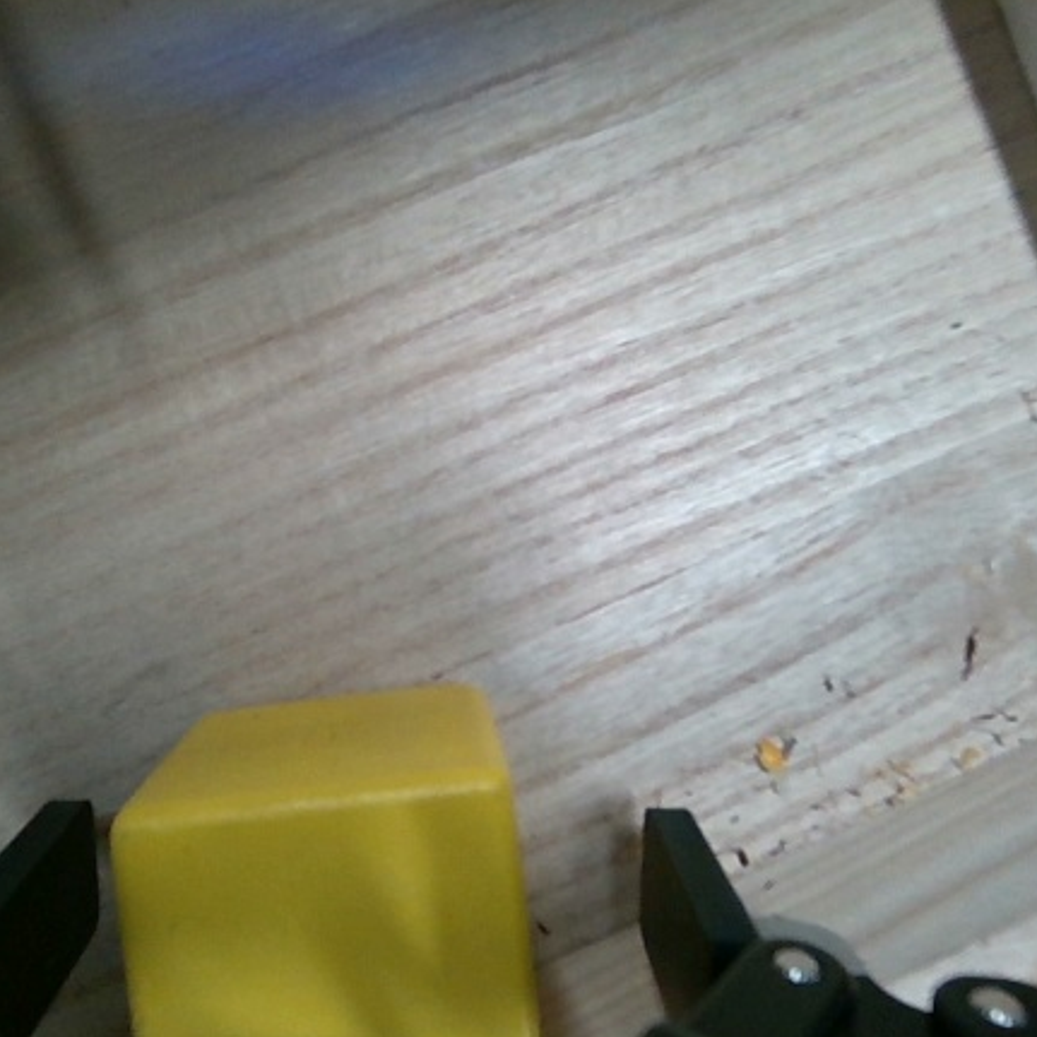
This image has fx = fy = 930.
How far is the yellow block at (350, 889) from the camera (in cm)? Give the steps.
Actual span: about 4.8 cm
Edges: (122, 915), (521, 871)
Span in the image = sqrt((521 - 122)^2 + (915 - 871)^2) = 401 px
Depth = focal length * actual span / span in the image = 930 * 4.8 / 401 = 11.1 cm
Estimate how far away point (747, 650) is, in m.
0.162
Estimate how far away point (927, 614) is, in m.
0.162
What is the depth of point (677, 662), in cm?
16.1
